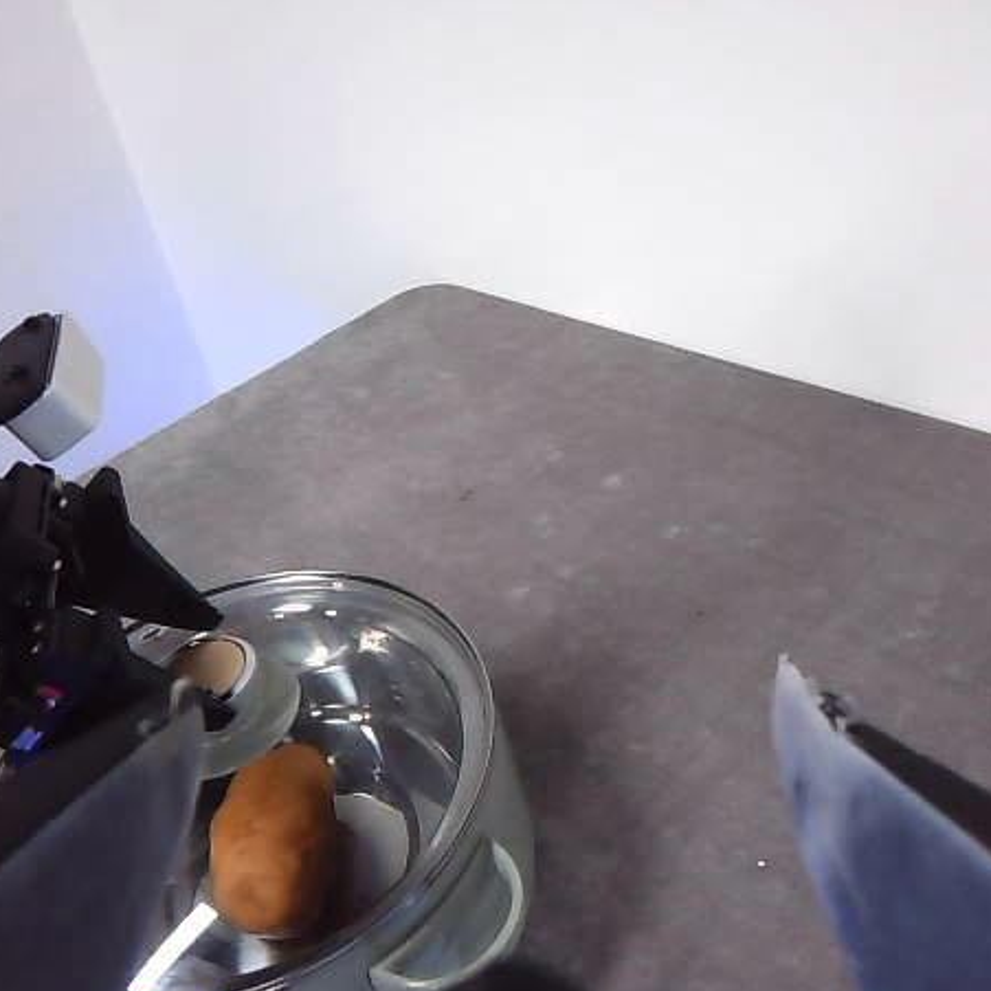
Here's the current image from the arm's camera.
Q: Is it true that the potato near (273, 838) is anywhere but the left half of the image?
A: no
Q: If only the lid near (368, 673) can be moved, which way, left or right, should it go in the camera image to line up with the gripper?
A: right
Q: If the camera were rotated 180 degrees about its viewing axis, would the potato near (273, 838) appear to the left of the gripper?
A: no
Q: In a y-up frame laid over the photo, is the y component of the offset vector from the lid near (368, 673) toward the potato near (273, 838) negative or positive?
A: negative
